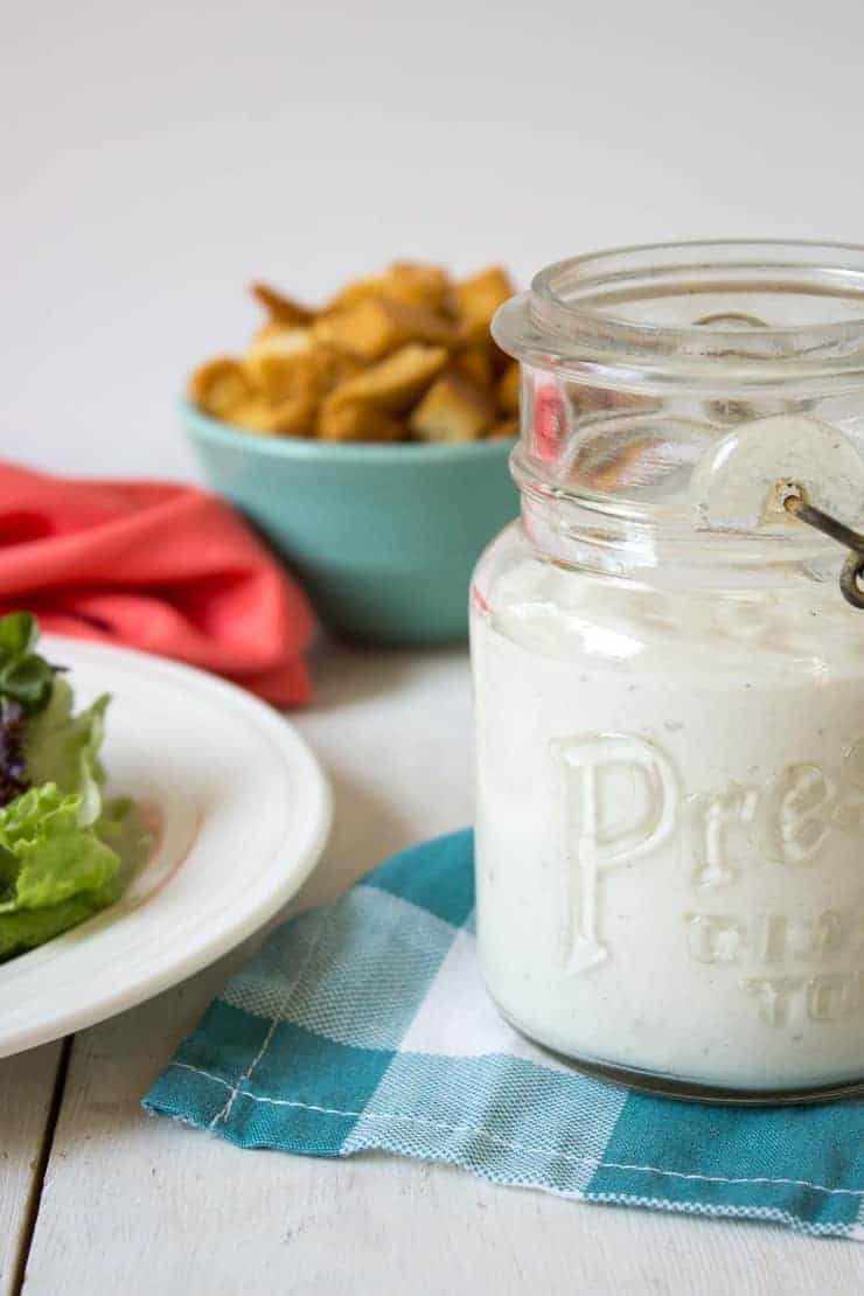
Q: Who's farther from the camera here, the jar neck or the bowl of chips near <370, 445>?
A: The bowl of chips.
Q: whats closer to the camera the green lettuce leaf near <69, 748> or the teal bowl near <368, 521>
A: The green lettuce leaf.
Q: Measure the jar neck near <664, 544> to the green lettuce leaf near <69, 748>, straight line. Say it as you would aloud.
A: Fifteen centimetres.
